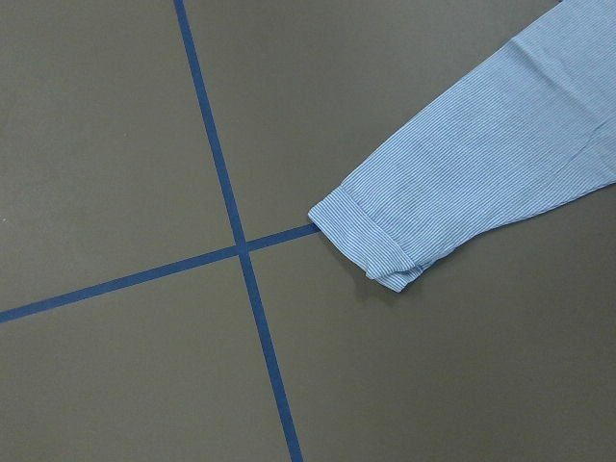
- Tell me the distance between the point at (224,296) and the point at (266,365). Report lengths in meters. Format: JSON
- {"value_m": 0.073}
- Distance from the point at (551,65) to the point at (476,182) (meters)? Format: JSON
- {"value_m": 0.153}
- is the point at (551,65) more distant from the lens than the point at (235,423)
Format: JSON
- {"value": true}
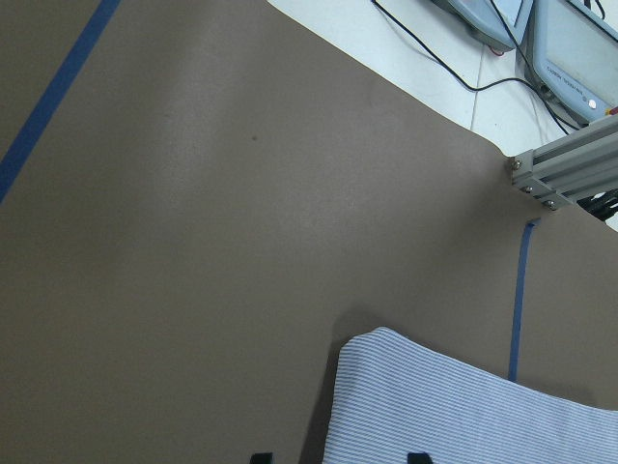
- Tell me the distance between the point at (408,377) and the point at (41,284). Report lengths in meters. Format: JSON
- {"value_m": 0.250}
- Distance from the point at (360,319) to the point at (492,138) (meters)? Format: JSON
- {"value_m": 0.412}
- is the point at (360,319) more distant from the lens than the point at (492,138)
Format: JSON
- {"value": false}
